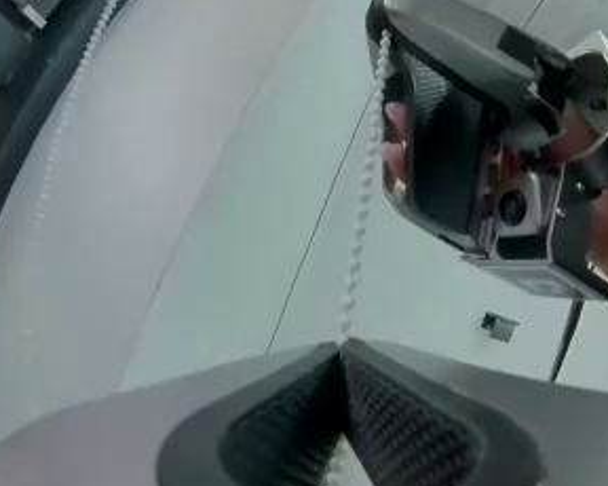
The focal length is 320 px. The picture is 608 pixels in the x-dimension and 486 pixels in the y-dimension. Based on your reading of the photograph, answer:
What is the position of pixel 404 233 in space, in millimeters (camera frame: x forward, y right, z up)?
(1787, 577, 46)

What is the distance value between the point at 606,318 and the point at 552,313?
1.603ft

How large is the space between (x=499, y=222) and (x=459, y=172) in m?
0.03

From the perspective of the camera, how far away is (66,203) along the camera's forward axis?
0.934 ft

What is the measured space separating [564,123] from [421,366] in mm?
137

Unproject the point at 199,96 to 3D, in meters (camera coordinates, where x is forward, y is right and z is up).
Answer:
(0.275, -0.101, 0.135)

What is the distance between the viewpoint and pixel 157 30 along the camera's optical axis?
0.29 metres

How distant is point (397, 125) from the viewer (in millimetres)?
149

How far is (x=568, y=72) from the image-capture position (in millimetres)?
114

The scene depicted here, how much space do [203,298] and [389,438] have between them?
0.32m

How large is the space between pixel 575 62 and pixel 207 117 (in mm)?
279

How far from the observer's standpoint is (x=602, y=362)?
5.310 ft

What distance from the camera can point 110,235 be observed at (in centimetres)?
27.4

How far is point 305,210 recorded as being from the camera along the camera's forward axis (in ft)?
2.56

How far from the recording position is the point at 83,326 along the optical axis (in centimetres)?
27.1

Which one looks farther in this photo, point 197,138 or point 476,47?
point 197,138

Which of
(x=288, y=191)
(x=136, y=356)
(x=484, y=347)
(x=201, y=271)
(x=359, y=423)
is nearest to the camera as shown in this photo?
(x=359, y=423)

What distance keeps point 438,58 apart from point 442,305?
6.073 feet

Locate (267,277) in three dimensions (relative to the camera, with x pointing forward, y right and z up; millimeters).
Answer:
(679, -78, -74)

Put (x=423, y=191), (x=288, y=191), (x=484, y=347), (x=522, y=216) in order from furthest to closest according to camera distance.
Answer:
1. (x=484, y=347)
2. (x=288, y=191)
3. (x=423, y=191)
4. (x=522, y=216)

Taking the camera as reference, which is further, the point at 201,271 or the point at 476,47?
the point at 201,271

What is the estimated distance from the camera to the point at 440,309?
175.2 cm

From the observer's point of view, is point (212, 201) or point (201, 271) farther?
point (201, 271)
